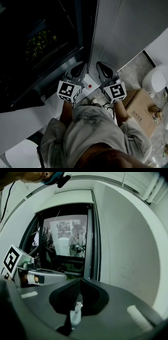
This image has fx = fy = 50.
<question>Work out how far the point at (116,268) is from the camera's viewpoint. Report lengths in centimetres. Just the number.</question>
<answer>12.4</answer>
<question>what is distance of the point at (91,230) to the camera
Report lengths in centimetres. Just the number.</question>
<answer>32.6</answer>
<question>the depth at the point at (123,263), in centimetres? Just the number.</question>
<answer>9.7</answer>
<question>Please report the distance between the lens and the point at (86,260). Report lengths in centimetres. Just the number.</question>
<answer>28.8</answer>
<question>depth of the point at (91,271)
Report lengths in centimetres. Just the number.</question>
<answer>28.2</answer>
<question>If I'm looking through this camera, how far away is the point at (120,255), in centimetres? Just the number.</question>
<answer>10.9</answer>
